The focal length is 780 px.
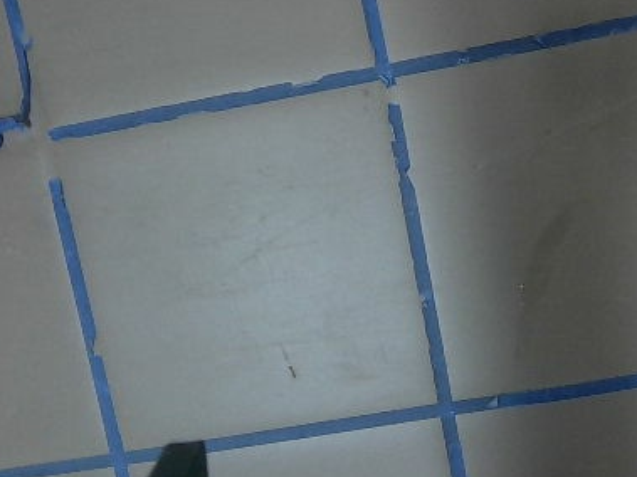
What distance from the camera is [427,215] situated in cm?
52.5

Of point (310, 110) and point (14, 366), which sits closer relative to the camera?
point (310, 110)

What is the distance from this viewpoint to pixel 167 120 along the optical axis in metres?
0.537

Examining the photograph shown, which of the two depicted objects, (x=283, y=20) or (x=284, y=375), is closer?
(x=283, y=20)

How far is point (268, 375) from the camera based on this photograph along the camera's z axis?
1.850ft

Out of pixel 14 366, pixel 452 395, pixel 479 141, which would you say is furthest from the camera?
pixel 14 366

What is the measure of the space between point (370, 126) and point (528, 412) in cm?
22.7

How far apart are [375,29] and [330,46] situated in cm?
3.2

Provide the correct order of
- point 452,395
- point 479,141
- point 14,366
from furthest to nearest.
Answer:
point 14,366
point 452,395
point 479,141

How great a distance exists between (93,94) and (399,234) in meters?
0.230

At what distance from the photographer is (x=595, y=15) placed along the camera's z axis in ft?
1.585

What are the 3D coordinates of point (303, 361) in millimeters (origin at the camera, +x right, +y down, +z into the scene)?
(-10, 86, 558)

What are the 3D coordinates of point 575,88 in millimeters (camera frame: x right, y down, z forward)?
(168, -98, 494)

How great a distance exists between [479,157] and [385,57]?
9.1cm

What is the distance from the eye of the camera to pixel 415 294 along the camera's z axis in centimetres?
53.7

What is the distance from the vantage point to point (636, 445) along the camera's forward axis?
0.537m

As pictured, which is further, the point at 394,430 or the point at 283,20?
the point at 394,430

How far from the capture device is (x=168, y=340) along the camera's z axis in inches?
22.39

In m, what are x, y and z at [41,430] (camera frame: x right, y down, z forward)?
(-0.200, 0.139, 0.596)

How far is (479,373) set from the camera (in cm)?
54.2

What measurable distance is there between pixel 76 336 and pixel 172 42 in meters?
0.220

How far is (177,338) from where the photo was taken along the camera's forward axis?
1.862ft

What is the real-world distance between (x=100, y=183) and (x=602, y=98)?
34.6 centimetres
